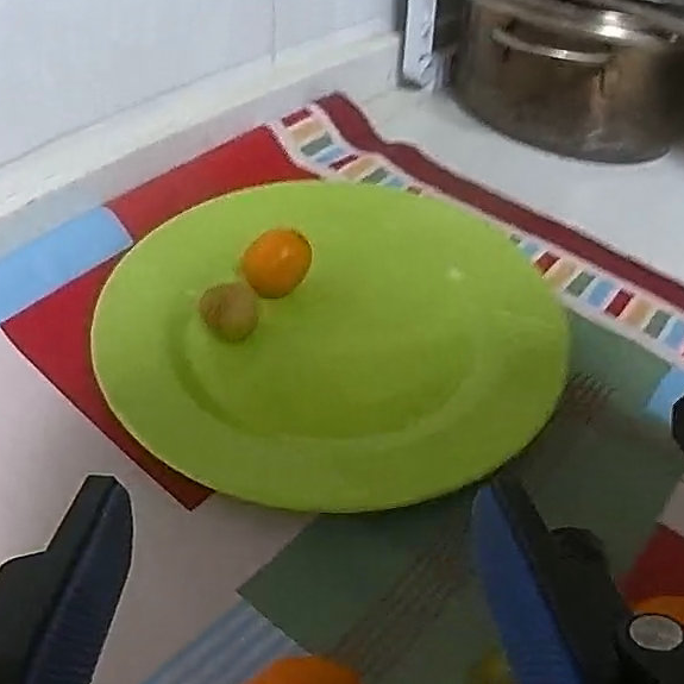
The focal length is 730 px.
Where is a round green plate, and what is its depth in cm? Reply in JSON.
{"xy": [413, 364], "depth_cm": 32.7}
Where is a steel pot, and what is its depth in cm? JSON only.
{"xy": [571, 80], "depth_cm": 44.4}
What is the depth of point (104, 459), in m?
0.291
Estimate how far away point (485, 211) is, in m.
0.433
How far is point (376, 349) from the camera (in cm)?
33.5
